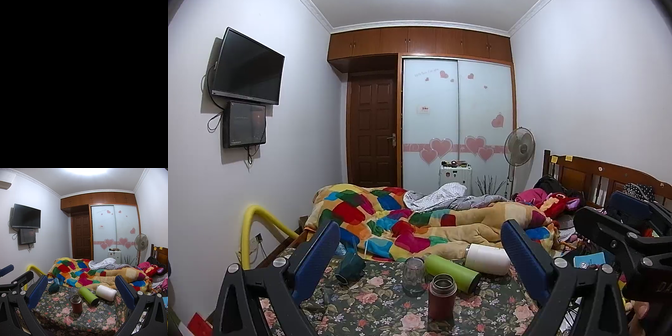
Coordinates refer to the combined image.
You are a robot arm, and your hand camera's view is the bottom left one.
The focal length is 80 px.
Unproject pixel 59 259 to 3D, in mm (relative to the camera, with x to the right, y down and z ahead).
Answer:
(-432, 133, 1342)

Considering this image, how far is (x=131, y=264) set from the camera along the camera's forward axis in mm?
2127

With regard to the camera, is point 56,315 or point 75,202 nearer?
point 56,315

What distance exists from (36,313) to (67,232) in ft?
9.968

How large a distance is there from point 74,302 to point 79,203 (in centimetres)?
266.5

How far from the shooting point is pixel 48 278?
1.063 metres

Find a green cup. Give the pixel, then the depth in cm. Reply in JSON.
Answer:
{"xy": [89, 295], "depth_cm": 46.0}

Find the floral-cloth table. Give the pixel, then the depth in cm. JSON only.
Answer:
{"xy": [60, 314], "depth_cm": 35.8}

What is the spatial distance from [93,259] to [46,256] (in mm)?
1417

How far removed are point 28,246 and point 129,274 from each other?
5.745 feet

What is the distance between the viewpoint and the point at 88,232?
118.26 inches

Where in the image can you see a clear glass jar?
(73, 291)

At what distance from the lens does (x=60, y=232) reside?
2557 mm

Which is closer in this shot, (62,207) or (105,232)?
(105,232)

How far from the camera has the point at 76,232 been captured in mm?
3152

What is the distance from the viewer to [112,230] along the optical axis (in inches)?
87.10

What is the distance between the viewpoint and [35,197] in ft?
4.235

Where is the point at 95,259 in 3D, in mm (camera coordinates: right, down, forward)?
(368, 224, 2496)

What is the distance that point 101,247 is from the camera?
94.32 inches

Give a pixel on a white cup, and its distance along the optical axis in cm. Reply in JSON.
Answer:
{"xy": [106, 292], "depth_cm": 45.6}

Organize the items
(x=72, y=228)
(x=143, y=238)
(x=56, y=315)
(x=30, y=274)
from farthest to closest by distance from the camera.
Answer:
(x=72, y=228), (x=143, y=238), (x=56, y=315), (x=30, y=274)

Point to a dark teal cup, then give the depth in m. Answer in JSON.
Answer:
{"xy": [53, 287], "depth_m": 0.563}

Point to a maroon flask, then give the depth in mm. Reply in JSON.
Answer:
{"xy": [76, 303], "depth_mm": 347}
